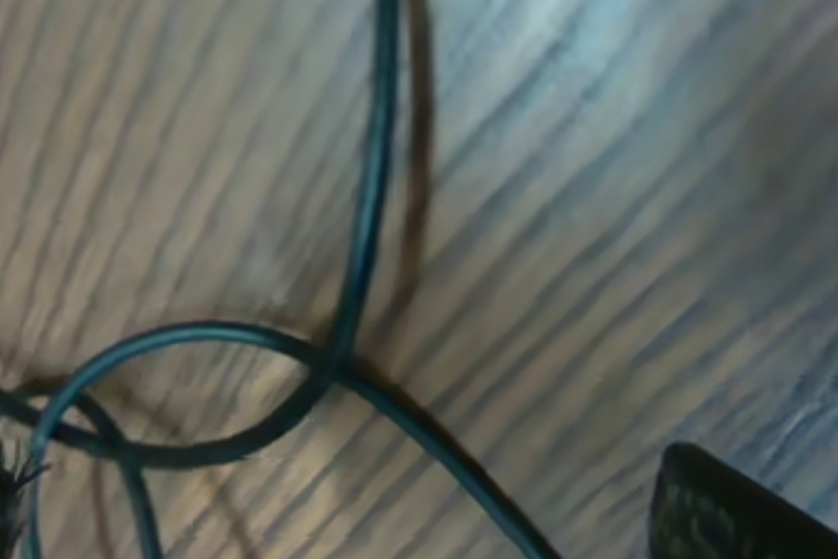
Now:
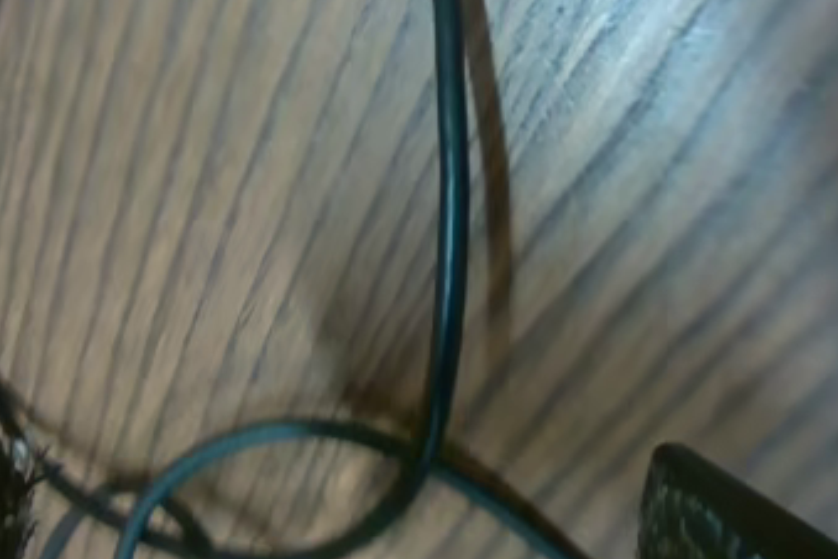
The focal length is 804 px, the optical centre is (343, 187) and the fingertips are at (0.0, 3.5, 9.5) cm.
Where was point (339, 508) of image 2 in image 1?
[251, 410]
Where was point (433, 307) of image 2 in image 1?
[351, 233]
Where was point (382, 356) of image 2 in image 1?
[303, 267]
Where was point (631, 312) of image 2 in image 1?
[534, 237]
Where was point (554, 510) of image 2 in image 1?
[449, 418]
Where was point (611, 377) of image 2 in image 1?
[512, 296]
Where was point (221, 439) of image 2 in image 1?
[140, 339]
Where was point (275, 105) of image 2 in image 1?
[219, 22]
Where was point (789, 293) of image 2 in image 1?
[674, 224]
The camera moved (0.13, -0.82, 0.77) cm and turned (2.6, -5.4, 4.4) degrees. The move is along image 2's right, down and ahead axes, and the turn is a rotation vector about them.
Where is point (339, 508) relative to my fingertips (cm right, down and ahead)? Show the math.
In image 1: (251, 410)
Lens distortion: small
With the camera's turn undone = (251, 410) rotated by (-2.6, 5.4, -4.4) degrees = (345, 452)
Disparity in y = 452 - 508 = -56 px
Pixels from centre = 452 - 187 = 265 px
Depth = (focal length × move down - pixels from centre × move ahead) / disparity = (804 × (-0.82) - 265 × 0.77) / (-56) = (-659.28 - 204.05) / (-56) = -863.33 / (-56) = 15.4 cm
Right of the camera = (x - centre x) × depth / focal length = (339 - 343) × 15.4 / 804 = -0.1 cm
Down from the camera = (y - centre y) × depth / focal length = (508 - 187) × 15.4 / 804 = 6.1 cm
From the fingertips = (right, down, depth) - fingertips = (-0.1, 6.1, 15.4) - (0.0, 3.5, 9.5) = (-0.1, 2.6, 5.9) cm
Between the fingers? no
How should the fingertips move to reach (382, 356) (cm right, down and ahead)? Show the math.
In image 1: (303, 267)
Lens distortion: small
With the camera's turn undone = (303, 267) rotated by (-2.6, 5.4, -4.4) degrees = (386, 304)
Disparity in y = 304 - 356 = -52 px
Pixels from centre = 304 - 187 = 117 px
Depth = (focal length × move down - pixels from centre × move ahead) / disparity = (804 × (-0.82) - 117 × 0.77) / (-52) = (-659.28 - 90.09) / (-52) = -749.37 / (-52) = 14.4 cm
Right of the camera = (x - centre x) × depth / focal length = (382 - 343) × 14.4 / 804 = 0.7 cm
Down from the camera = (y - centre y) × depth / focal length = (356 - 187) × 14.4 / 804 = 3.0 cm
From the fingertips = (right, down, depth) - fingertips = (0.7, 3.0, 14.4) - (0.0, 3.5, 9.5) = (0.7, -0.5, 4.9) cm
Between the fingers? no
